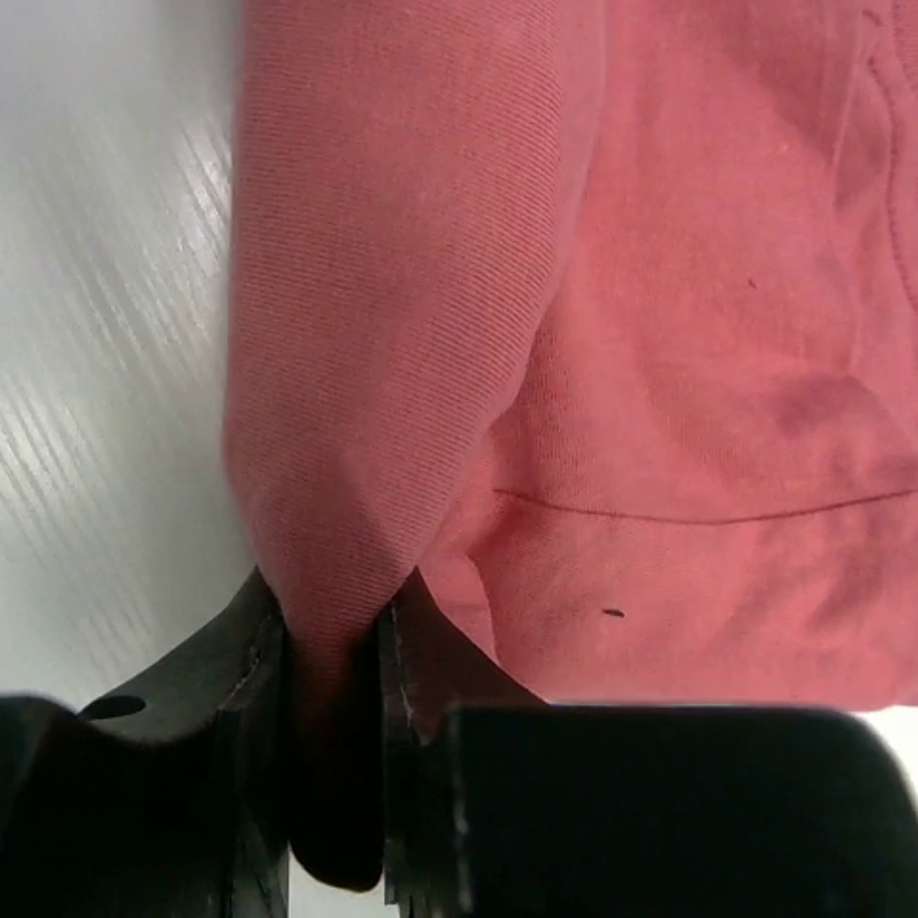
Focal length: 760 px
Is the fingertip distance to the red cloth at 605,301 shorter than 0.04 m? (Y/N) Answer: N.
